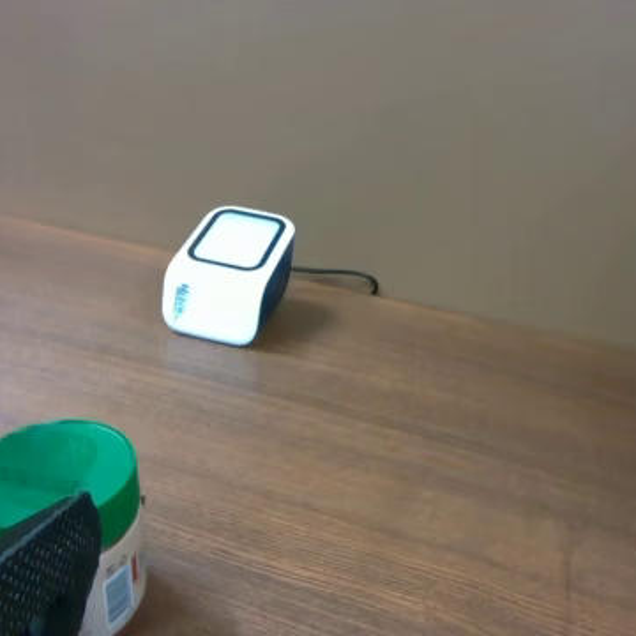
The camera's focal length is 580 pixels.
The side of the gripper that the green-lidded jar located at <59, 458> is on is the left.
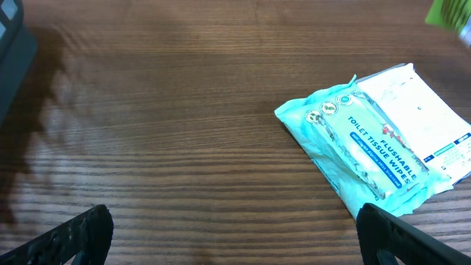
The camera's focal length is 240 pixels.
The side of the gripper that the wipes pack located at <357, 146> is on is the right.
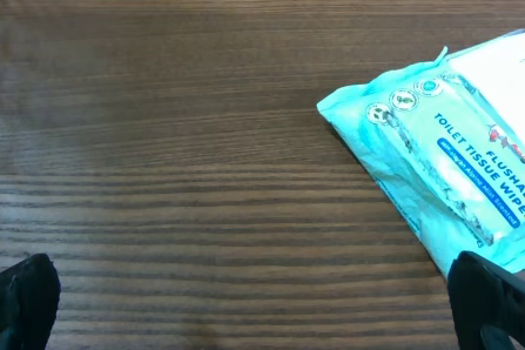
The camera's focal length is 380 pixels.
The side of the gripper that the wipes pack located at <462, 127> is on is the right.
